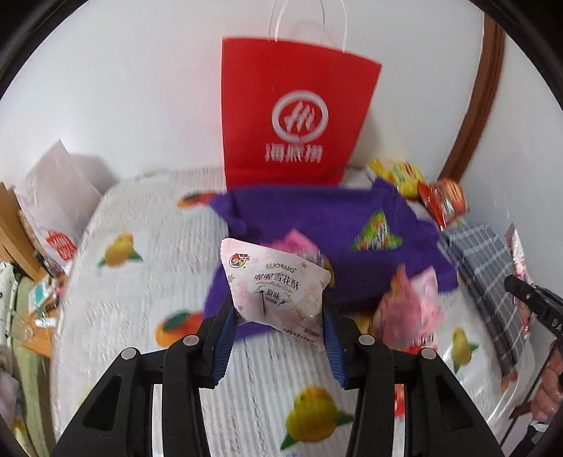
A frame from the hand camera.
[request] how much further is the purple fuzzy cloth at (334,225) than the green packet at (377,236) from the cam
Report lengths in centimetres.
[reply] It's 5.1 cm deeper.
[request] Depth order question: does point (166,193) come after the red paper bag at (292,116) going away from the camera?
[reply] Yes.
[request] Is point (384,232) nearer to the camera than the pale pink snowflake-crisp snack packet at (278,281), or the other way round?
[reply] The pale pink snowflake-crisp snack packet at (278,281) is nearer the lens.
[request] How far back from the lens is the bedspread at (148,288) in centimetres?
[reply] The bedspread at (148,288) sits about 24.1 cm away.
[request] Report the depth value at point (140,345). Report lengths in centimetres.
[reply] About 19.2 cm.
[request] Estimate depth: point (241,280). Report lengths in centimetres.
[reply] The depth is 10.7 cm.
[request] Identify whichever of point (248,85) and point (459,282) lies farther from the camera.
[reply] Farther: point (459,282)
